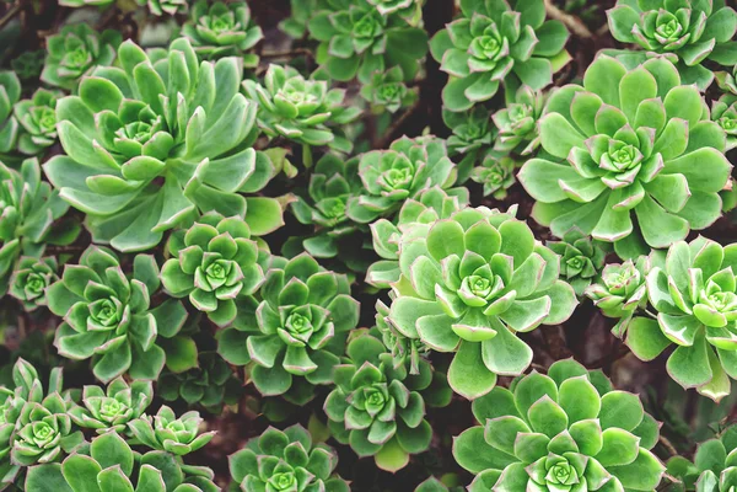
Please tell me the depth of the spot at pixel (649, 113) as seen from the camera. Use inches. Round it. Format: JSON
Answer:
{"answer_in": 29}
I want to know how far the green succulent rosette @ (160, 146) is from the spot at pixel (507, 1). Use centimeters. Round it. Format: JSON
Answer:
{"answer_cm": 26}
